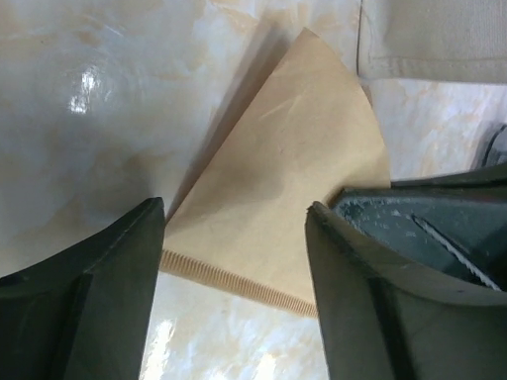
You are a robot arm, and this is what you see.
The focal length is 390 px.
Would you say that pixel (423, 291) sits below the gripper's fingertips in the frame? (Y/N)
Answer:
Y.
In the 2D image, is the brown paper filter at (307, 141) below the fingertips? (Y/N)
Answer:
N.
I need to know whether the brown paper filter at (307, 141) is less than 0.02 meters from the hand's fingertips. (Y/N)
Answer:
N.
